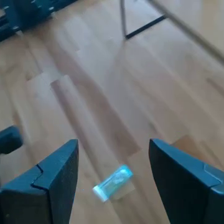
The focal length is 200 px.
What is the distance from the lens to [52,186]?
6.0cm

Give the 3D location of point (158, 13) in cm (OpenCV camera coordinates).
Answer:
(11.1, -23.6, 49.4)

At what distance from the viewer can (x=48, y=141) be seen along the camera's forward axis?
38.1 cm

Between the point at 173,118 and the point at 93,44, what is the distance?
25.5 cm

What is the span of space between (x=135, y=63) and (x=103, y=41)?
10.1 centimetres

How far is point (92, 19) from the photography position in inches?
20.45

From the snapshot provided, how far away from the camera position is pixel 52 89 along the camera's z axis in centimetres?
43.5

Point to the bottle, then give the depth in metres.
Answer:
(112, 182), 0.333 metres

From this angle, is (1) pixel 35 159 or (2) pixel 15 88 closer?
(1) pixel 35 159

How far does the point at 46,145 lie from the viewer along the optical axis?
377 millimetres

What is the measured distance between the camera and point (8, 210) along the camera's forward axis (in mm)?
35

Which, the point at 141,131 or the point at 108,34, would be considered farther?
the point at 108,34

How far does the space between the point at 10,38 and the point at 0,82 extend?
0.493 ft

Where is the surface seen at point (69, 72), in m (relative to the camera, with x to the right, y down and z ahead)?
(-0.096, -0.089, 0.450)

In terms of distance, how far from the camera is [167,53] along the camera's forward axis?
0.438 metres

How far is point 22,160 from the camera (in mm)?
370

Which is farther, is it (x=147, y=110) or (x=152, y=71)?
(x=152, y=71)

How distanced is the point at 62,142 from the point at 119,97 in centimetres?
14.1
